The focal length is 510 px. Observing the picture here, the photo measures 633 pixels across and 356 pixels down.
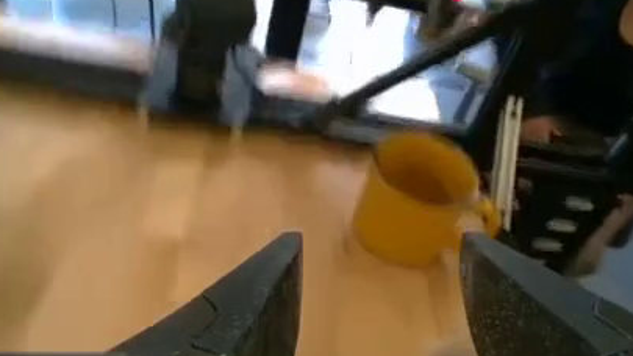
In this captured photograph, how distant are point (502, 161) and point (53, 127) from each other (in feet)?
1.689

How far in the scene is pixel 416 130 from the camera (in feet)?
2.281

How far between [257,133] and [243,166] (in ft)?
0.227

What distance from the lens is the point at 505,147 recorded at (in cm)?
60.8

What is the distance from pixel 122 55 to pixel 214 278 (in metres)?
0.370

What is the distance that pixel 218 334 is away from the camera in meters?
0.063

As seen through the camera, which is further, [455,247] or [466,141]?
[466,141]

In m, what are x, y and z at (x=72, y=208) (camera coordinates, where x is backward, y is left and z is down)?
(-0.475, 0.225, 0.028)

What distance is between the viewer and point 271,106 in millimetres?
637

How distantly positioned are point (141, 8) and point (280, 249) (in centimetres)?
269.5

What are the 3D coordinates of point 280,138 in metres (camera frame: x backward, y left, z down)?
(-0.634, 0.044, -0.050)

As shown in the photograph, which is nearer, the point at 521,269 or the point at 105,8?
the point at 521,269

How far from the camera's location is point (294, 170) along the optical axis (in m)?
0.591

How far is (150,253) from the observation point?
1.494 feet

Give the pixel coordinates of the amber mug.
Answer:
(414, 195)

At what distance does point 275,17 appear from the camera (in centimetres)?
104.0

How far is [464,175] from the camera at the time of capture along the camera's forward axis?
0.502m
